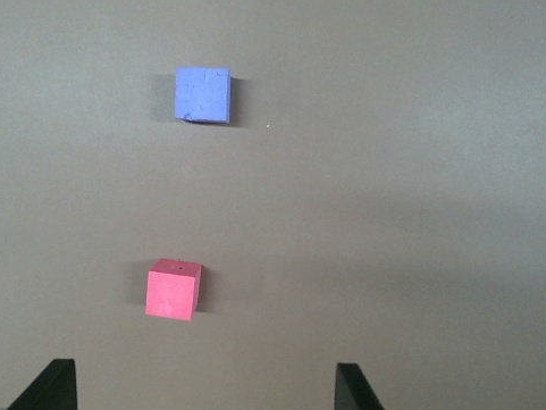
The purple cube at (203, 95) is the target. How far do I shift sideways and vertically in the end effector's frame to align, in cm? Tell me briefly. You'd move 2.5 cm left and 17.7 cm up.
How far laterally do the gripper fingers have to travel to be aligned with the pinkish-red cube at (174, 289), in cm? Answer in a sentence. In the left-right direction, the pinkish-red cube at (174, 289) is displaced from the claw by 6.6 cm left.
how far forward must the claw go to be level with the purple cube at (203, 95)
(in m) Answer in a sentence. Ignoring sideways offset, the purple cube at (203, 95) is ahead of the fingertips along the gripper's pointing direction by 0.363 m.
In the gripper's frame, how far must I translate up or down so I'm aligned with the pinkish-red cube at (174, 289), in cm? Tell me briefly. You'd move 5.6 cm down.
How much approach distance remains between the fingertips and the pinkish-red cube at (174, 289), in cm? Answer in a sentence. The gripper's remaining advance to be level with the pinkish-red cube at (174, 289) is 38.6 cm.
